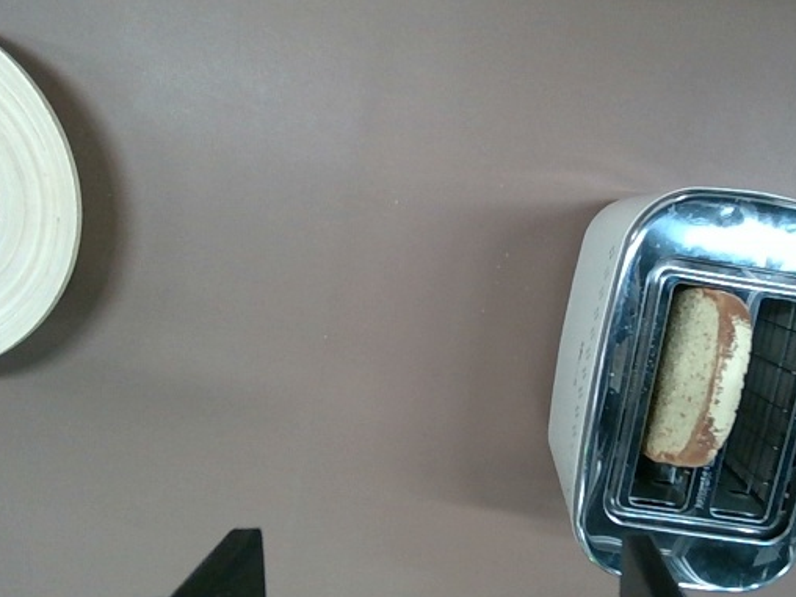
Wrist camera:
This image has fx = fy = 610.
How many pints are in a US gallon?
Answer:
8 pints
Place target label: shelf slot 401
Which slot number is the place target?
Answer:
The place target is shelf slot 401.
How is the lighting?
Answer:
Soft and rather dim, with glare on shiny metal
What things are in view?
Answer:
Toaster, bread, round pale plate, dark gripper tips
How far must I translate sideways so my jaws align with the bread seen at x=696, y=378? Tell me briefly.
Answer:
Roughly 5.0 inches right.
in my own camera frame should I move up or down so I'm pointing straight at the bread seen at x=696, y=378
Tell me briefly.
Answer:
Up from the camera's view.
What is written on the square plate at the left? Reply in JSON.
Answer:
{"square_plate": false, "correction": "The plate at the left has a round edge, and no writing is visible on it."}
